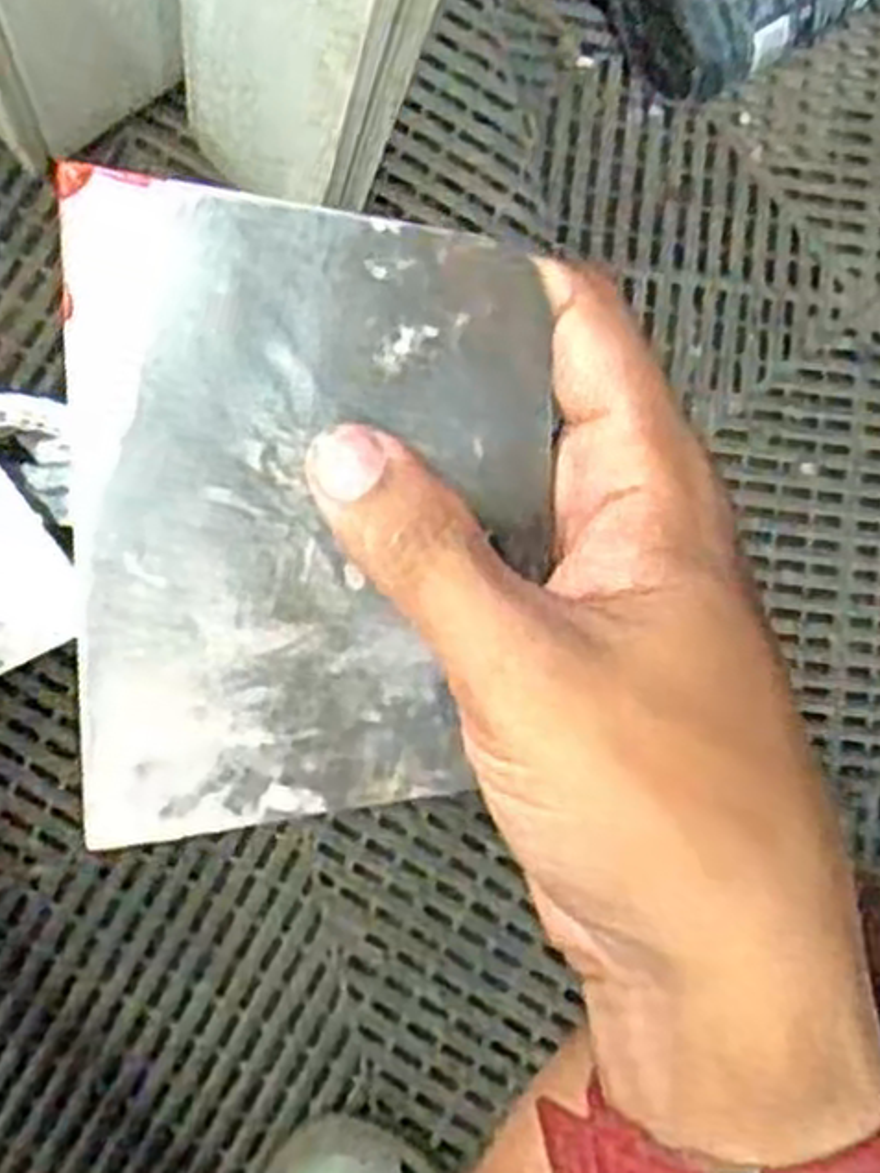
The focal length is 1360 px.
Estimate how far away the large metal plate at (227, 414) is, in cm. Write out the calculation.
Edge pixels: (214, 185), (214, 835)
Actual span: about 13.6 cm
Span in the image = 835 - 185 = 650 px
Depth = focal length * actual span / span in the image = 1360 * 13.6 / 650 = 28.5 cm
